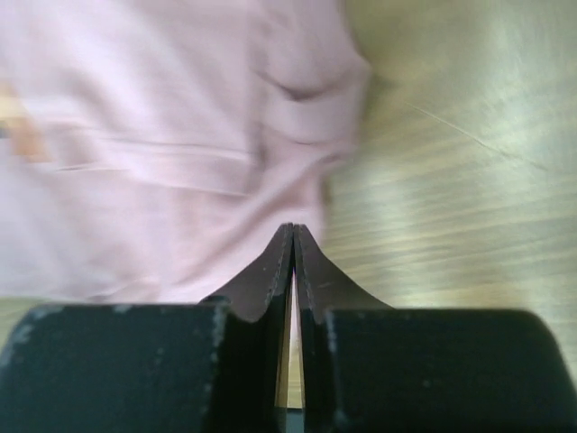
**Question:** Kindly provide the distance between pixel (495, 156) and pixel (176, 153).
A) 121 mm B) 75 mm C) 317 mm D) 196 mm
**Answer:** D)

**Question:** For my depth test, please say which of pixel (495, 156) and pixel (157, 40) is the farther object.
A) pixel (495, 156) B) pixel (157, 40)
**Answer:** B)

**Question:** Give the depth of pixel (114, 26) relative to the camera.
A) 432 mm B) 217 mm
**Answer:** B)

**Question:** Depth to pixel (305, 77), please.
A) 121 mm B) 198 mm C) 323 mm D) 74 mm
**Answer:** B)

**Question:** Pixel (370, 262) — depth?
A) 227 mm B) 481 mm C) 107 mm
**Answer:** A)

